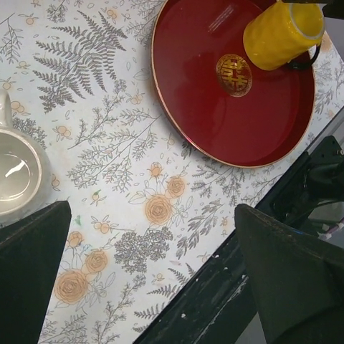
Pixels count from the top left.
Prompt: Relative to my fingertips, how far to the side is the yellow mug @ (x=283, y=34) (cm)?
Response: right: 18.5 cm

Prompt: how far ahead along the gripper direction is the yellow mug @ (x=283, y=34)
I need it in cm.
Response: 33.1 cm

